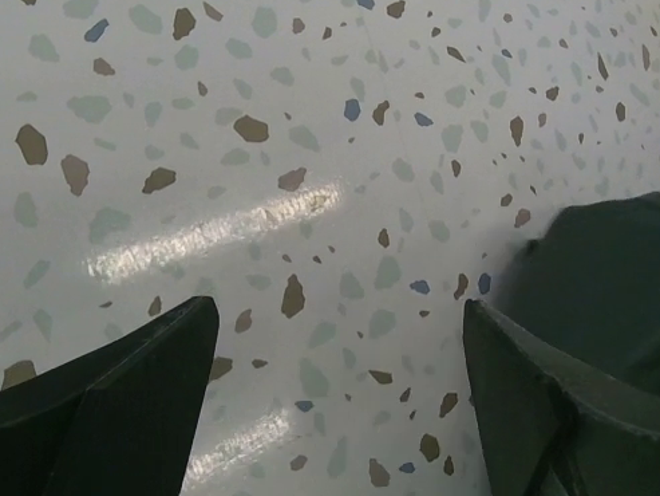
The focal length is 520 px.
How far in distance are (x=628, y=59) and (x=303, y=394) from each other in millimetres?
438

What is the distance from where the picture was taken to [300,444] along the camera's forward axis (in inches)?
12.18

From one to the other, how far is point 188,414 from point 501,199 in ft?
1.049

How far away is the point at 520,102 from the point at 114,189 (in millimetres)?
309

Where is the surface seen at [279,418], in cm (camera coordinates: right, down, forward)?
(-2.8, 9.7, 30.5)

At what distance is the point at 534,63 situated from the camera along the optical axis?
0.419 m

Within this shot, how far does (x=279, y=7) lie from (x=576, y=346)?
269 millimetres

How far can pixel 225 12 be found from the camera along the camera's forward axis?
1.016ft

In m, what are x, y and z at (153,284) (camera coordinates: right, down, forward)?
(-0.092, 0.019, 0.282)

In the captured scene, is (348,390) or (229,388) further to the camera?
(348,390)

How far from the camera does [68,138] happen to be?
0.270m

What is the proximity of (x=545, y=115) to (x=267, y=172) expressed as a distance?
0.823 feet

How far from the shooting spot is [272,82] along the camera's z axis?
0.319 m

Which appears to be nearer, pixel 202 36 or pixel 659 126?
pixel 202 36

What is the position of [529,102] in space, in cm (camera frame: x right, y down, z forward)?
(16.4, -11.9, 41.2)

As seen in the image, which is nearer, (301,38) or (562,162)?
(301,38)

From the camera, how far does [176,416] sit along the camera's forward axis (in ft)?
0.391

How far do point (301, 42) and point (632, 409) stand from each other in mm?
307

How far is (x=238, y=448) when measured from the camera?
295 millimetres

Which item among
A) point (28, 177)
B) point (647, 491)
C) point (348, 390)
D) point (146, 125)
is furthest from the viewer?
point (348, 390)

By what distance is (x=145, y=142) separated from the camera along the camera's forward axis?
11.24 inches

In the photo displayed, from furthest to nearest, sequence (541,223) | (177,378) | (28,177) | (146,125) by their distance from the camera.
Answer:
(541,223) → (146,125) → (28,177) → (177,378)

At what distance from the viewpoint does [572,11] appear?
446 mm
